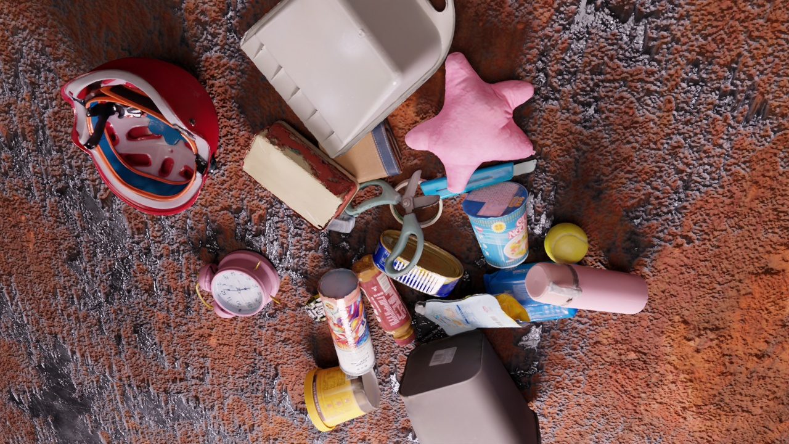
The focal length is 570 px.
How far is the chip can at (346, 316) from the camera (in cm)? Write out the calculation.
Edge pixels: (334, 269), (360, 376)
True size parallel to the image plane ≈ 19.3 cm
Apparent size = √((360 - 334)² + (376 - 269)²) = 110 px
Distance = focal length × true size / apparent size = 570 × 19.3 / 110 = 100.0 cm
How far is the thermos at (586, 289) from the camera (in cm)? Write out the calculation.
Edge pixels: (525, 279), (648, 296)
True size parallel to the image plane ≈ 18.7 cm
Apparent size = √((648 - 525)² + (296 - 279)²) = 124 px
Distance = focal length × true size / apparent size = 570 × 18.7 / 124 = 86.0 cm
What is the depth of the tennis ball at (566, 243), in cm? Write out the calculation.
Edge pixels: (543, 243), (588, 243)
True size parallel to the image plane ≈ 6.9 cm
Apparent size = 588 - 543 = 45 px
Distance = focal length × true size / apparent size = 570 × 6.9 / 45 = 87.4 cm
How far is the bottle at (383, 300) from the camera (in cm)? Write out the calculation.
Edge pixels: (361, 257), (408, 344)
True size parallel to the image plane ≈ 17.3 cm
Apparent size = √((408 - 361)² + (344 - 257)²) = 99 px
Distance = focal length × true size / apparent size = 570 × 17.3 / 99 = 99.6 cm
